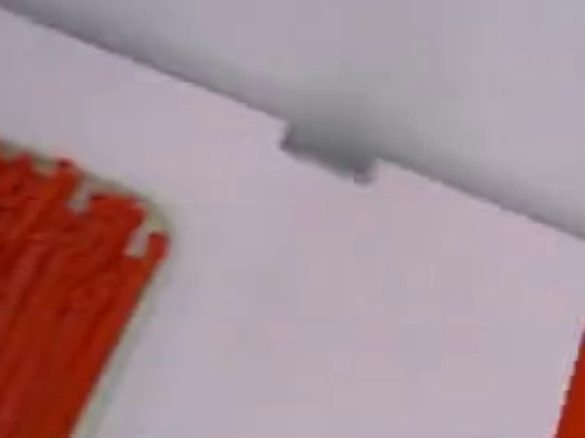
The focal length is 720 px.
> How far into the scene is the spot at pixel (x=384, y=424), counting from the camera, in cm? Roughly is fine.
About 37 centimeters
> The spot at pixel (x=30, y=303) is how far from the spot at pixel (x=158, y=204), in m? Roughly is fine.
About 0.10 meters
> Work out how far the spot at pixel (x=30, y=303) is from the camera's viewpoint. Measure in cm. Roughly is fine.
About 34 centimeters
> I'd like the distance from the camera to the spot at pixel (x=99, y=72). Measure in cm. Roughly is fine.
About 48 centimeters
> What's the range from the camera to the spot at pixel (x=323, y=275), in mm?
About 421 millimeters
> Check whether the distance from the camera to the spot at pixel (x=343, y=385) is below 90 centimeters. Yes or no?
Yes
